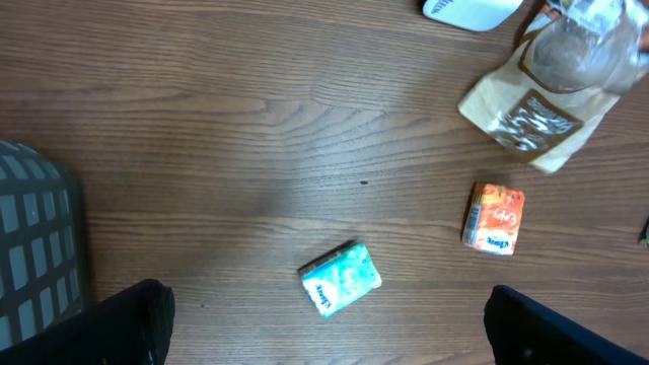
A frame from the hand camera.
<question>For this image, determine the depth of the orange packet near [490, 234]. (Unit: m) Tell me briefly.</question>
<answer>About 0.368 metres.</answer>
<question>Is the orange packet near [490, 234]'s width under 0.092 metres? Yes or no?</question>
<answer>Yes.</answer>
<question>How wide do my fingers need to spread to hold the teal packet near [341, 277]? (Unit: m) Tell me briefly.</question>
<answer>Looks like 0.072 metres.</answer>
